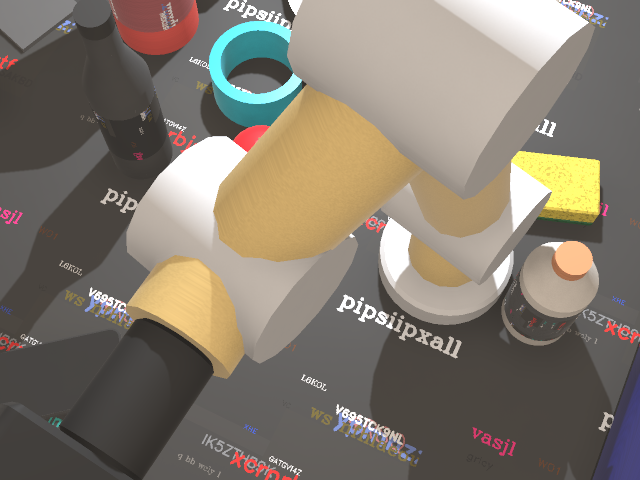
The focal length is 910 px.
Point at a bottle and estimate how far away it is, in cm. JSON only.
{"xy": [121, 95], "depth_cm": 77.8}
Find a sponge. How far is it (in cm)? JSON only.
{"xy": [566, 185], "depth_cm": 88.0}
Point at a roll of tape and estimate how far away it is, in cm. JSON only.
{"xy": [240, 51], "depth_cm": 94.9}
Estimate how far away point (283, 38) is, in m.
0.923
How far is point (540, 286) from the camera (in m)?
0.754
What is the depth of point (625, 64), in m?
0.969
